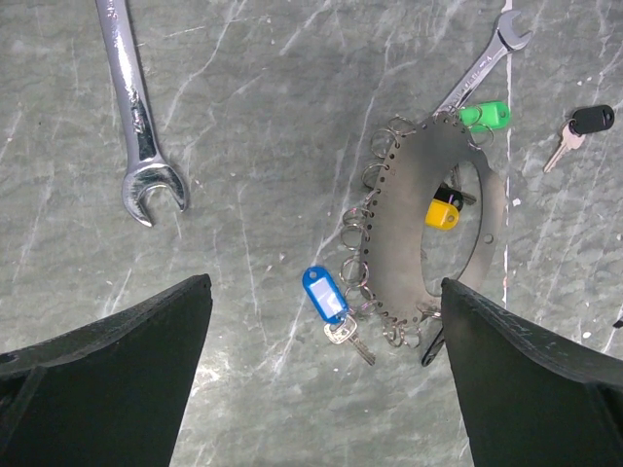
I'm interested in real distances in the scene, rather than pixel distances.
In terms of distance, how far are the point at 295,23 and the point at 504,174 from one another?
0.690 ft

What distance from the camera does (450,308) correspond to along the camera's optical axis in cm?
13.4

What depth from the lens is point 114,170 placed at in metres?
0.31

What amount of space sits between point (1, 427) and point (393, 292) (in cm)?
29.9

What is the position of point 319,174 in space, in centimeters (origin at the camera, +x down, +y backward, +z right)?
(-4.6, -33.0, 0.7)

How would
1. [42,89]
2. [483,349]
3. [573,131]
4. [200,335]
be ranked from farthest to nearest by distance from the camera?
[573,131], [42,89], [200,335], [483,349]

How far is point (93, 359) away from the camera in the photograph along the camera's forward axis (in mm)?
82

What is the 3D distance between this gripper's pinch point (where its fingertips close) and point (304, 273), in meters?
0.18

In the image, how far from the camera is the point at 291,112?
325 mm

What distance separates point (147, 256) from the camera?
31.8cm

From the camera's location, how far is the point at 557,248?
1.173ft

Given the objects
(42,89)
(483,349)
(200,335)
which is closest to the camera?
(483,349)

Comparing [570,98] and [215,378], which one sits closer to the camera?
[215,378]

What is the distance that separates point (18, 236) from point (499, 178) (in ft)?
1.22

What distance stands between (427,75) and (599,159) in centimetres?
17.7

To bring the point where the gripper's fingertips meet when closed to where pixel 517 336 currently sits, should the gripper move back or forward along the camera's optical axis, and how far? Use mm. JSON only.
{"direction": "back", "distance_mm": 61}

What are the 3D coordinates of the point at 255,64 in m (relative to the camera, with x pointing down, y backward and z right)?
(-0.127, -0.321, -0.042)

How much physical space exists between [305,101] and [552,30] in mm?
227

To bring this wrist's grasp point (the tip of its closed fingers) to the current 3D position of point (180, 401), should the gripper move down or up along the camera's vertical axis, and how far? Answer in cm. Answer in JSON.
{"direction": "down", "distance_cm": 3.1}

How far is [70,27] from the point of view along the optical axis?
1.000ft

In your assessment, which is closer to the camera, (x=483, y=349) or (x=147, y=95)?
(x=483, y=349)

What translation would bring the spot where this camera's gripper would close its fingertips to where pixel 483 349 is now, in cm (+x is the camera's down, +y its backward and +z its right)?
(1.0, 4.9, 3.8)

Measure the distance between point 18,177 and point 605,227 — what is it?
47.7 cm

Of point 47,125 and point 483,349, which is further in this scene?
point 47,125

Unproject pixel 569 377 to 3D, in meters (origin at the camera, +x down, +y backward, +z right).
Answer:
(0.023, -0.063, 0.041)

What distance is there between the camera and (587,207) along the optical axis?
1.179ft

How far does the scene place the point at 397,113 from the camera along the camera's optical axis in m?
0.34
